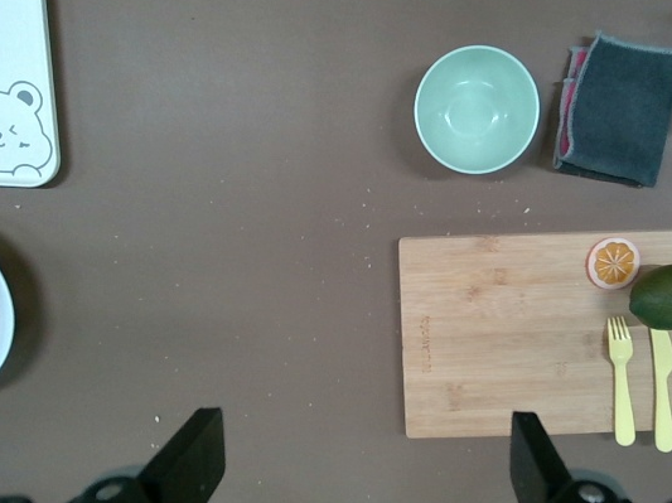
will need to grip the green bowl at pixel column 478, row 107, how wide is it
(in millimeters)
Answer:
119 millimetres
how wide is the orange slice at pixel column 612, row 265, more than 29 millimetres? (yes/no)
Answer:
yes
